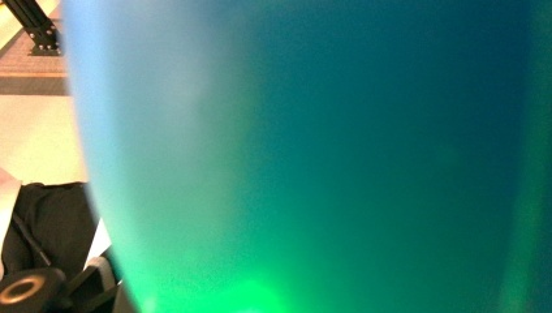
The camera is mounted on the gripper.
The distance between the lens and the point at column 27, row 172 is 98 cm.
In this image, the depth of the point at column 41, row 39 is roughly 133 cm.
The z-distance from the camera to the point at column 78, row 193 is 37 cm.
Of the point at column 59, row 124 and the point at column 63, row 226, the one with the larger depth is the point at column 59, row 124.
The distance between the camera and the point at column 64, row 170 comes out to 98 cm.
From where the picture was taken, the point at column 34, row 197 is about 35 cm away.
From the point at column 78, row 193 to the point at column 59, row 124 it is 97 cm.
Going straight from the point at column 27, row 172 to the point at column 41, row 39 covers 75 cm.
